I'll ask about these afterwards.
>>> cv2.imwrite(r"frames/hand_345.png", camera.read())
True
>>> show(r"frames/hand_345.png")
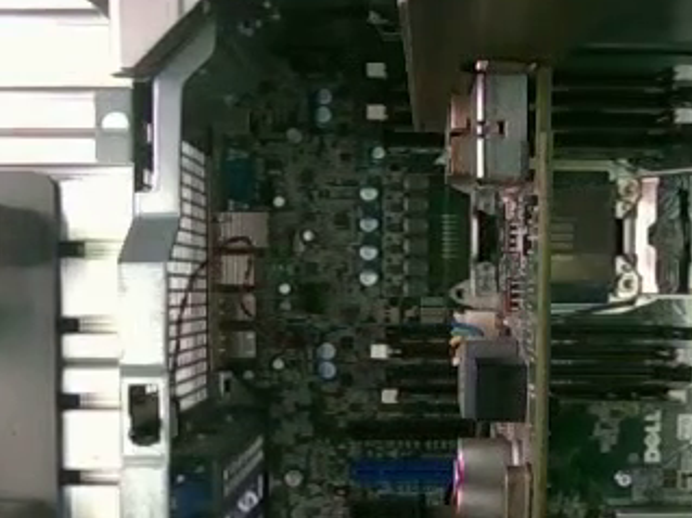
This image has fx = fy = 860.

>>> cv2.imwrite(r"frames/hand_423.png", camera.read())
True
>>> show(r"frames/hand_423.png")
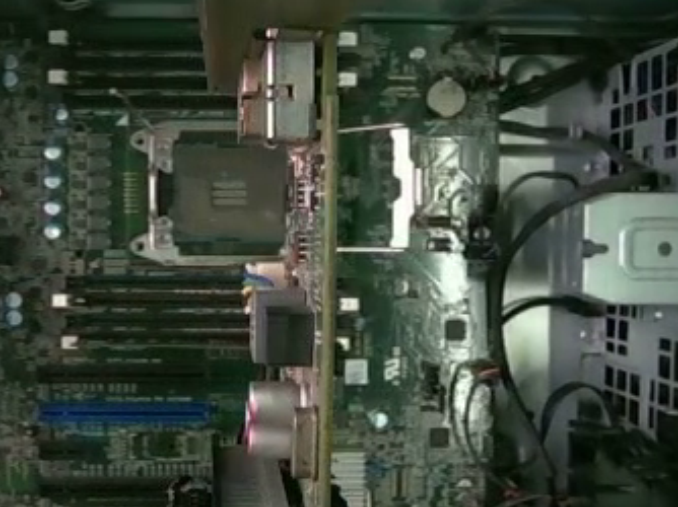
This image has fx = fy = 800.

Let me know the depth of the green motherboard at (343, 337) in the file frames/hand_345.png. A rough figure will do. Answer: 424 millimetres
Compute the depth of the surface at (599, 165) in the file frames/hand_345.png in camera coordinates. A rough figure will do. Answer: 417 millimetres
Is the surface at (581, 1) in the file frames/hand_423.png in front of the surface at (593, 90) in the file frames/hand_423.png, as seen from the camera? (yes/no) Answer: Yes
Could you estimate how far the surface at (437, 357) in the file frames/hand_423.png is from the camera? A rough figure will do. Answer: 439 millimetres
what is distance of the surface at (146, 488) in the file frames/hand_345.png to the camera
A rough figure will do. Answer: 280 millimetres
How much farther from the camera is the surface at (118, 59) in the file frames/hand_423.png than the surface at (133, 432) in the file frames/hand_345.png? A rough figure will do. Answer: 126 millimetres
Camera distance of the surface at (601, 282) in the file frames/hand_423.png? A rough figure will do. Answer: 370 millimetres
